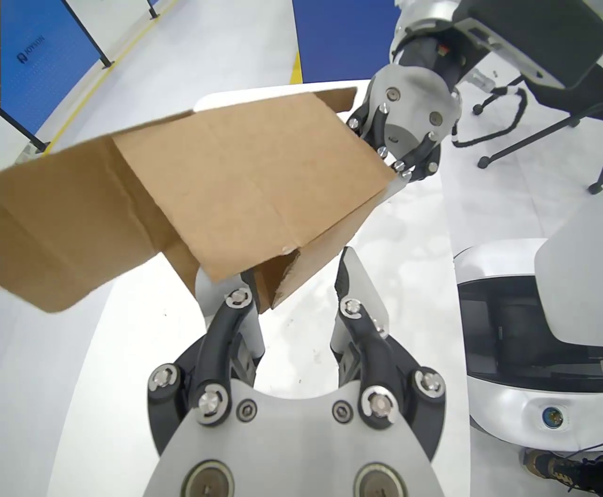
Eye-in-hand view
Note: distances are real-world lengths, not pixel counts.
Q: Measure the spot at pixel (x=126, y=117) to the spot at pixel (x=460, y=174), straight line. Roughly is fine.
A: About 2705 mm
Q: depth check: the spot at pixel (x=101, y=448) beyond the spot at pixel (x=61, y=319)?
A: No
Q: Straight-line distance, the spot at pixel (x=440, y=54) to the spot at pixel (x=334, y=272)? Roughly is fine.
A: About 277 mm
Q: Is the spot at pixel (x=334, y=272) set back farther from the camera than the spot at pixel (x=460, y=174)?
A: No
